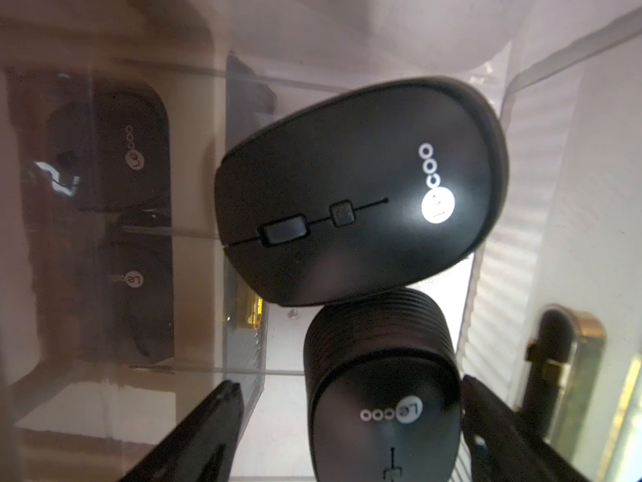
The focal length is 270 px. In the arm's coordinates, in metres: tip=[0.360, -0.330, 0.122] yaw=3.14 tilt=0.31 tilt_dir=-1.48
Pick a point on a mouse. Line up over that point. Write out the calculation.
Mouse: pixel (382, 408)
Spot straight below the gripper: (347, 396)
Error right in the picture ≈ 0.012 m
Error up in the picture ≈ -0.002 m
Picture right, in the arm's axes = (cos(yaw), sin(yaw)) = (cos(3.14), sin(3.14)) = (-1.000, 0.002)
Picture up, in the arm's axes = (-sin(yaw), cos(yaw)) = (-0.002, -1.000)
Move = error right · picture right + error up · picture up = 0.012 · (-1.000, 0.002) + (-0.002) · (-0.002, -1.000) = (-0.012, 0.002) m
New position = tip + move = (0.360, -0.330) + (-0.012, 0.002) = (0.348, -0.328) m
Distance to move = √((-0.012)² + 0.002²) = 0.012 m
Lined up to begin with (within 0.02 m)? 0.012 < 0.02, so yes
